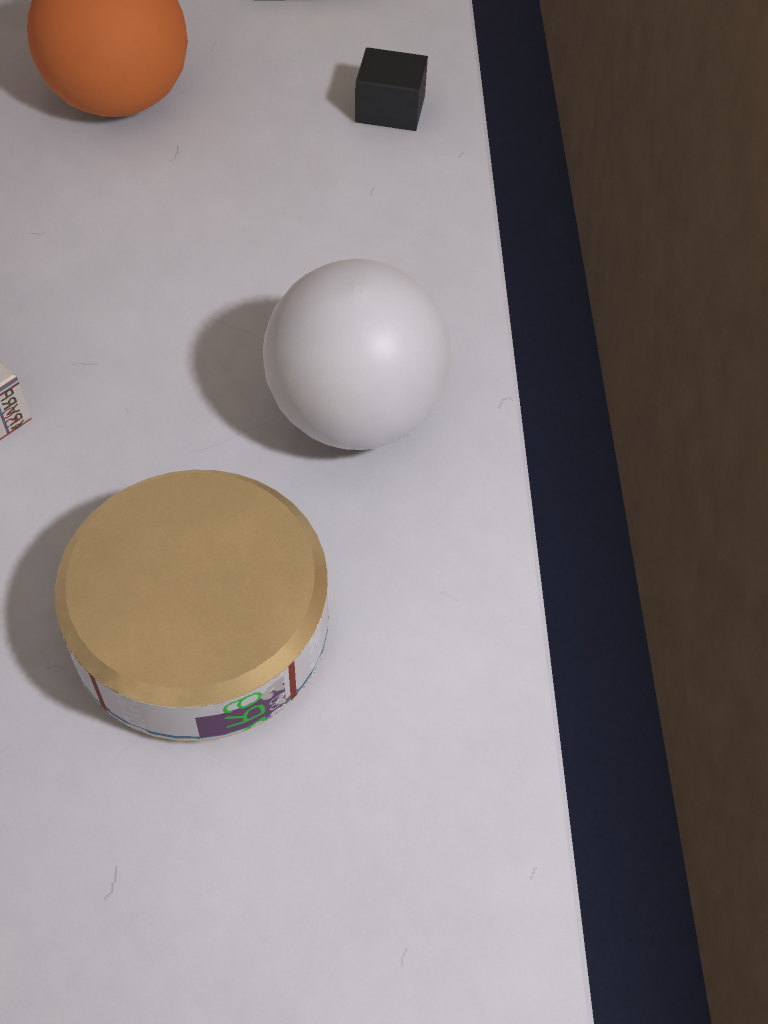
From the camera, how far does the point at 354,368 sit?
0.40 meters

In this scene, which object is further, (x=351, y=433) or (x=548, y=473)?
(x=548, y=473)

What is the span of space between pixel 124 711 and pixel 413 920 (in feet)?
0.35

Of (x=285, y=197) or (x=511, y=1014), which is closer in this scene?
(x=511, y=1014)

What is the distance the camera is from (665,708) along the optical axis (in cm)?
126.2

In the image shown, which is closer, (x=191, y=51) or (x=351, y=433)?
(x=351, y=433)

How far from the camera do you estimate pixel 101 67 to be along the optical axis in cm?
50.0

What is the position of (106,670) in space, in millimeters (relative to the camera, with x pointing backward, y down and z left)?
(-360, 47, 82)

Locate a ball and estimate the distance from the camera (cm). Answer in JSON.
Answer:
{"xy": [357, 354], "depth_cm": 39.6}

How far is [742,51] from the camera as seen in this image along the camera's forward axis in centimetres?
100.6

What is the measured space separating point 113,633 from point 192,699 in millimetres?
32

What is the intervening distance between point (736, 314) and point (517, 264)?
63.9cm

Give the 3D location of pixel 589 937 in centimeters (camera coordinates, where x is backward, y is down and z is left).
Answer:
(-115.8, 40.6, -19.6)

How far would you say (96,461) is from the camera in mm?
441

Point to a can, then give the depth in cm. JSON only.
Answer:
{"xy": [194, 604], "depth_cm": 37.1}

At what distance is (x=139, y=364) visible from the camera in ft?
1.53

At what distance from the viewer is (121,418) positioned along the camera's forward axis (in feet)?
1.48

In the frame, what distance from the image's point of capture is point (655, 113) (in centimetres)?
127.3

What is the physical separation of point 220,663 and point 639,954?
3.024 feet
